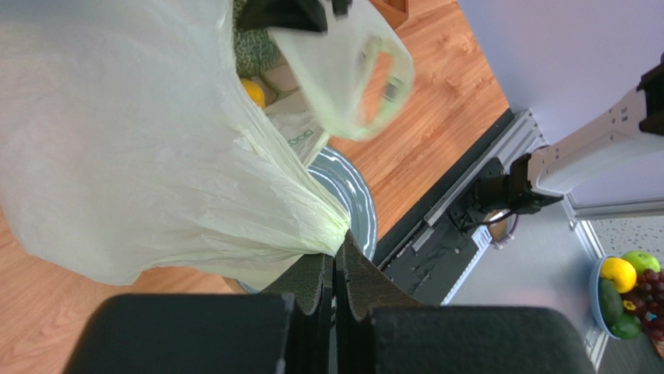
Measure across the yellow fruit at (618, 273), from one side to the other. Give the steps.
Real size ≈ 6.0 cm
Opposite edges: (612, 282), (628, 262)
Apparent size = √((628 - 612)² + (282 - 262)²) = 26 px
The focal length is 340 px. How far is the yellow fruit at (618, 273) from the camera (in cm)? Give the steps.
Distance from the camera = focal length · real size / apparent size = 340 · 6.0 / 26 = 78.5 cm
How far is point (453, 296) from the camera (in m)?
0.57
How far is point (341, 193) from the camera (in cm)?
47.4
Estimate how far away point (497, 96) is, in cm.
73.8
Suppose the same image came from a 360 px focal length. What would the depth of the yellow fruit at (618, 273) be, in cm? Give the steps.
Distance from the camera = focal length · real size / apparent size = 360 · 6.0 / 26 = 83.1 cm
